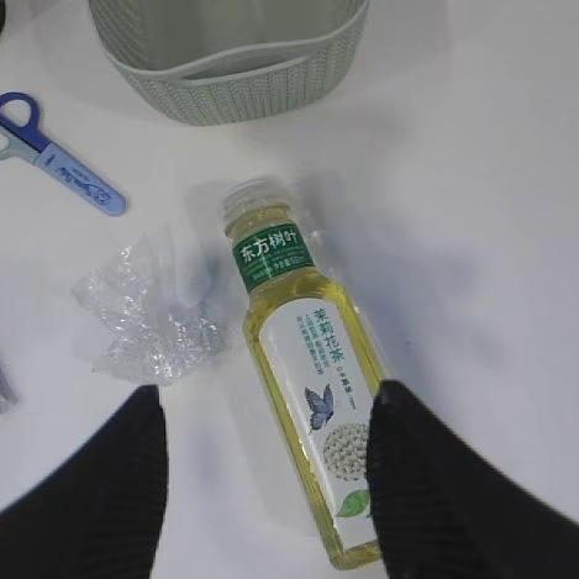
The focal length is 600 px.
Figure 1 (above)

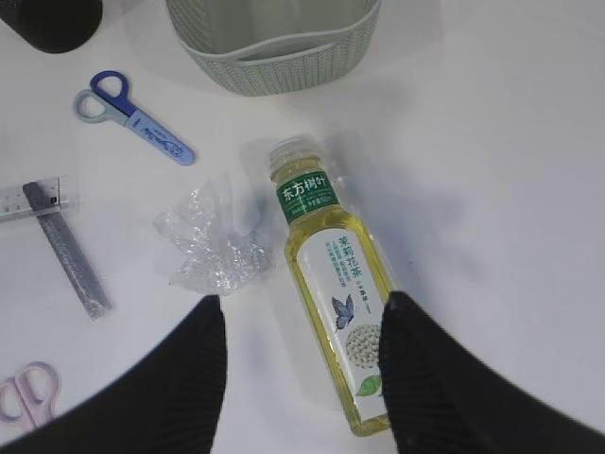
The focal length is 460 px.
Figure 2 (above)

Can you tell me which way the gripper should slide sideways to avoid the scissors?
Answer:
right
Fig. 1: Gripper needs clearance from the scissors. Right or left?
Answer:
right
